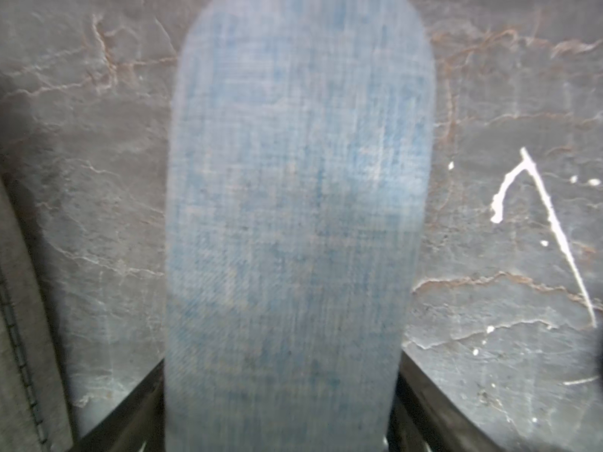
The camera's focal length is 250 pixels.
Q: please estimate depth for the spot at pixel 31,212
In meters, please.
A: 0.087 meters.
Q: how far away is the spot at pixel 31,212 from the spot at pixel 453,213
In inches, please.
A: 6.1 inches.
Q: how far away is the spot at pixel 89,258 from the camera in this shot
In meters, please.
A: 0.091 meters.
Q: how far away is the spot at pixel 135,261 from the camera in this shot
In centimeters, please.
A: 9.2 centimeters.
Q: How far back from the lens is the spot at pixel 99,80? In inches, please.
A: 3.2 inches.
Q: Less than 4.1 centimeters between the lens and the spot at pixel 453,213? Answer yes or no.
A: No.
